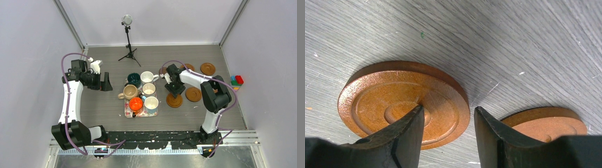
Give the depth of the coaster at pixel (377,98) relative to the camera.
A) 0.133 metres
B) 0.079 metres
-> A
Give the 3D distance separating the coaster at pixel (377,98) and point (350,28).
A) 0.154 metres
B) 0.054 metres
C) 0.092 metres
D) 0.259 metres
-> B
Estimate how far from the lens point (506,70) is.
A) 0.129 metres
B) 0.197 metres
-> A
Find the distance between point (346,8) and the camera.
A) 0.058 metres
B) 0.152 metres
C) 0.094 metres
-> C
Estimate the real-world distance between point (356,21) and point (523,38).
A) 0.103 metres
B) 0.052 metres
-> A
